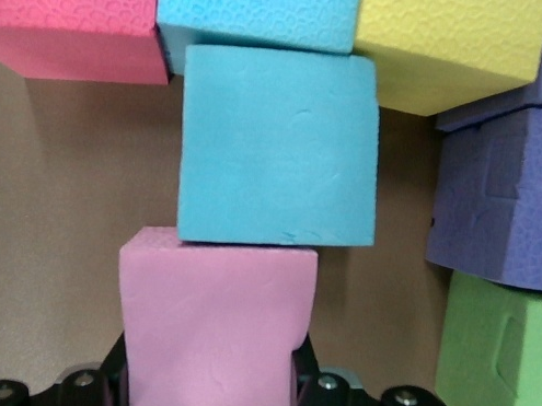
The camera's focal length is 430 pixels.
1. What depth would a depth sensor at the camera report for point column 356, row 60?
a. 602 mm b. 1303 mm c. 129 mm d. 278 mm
c
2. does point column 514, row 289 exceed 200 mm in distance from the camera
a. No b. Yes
a
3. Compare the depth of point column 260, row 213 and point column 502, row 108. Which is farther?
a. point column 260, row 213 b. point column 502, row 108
b
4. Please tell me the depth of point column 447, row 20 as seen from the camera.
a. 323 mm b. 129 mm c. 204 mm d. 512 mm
b
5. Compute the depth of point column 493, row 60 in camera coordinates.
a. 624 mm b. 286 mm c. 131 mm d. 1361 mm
c
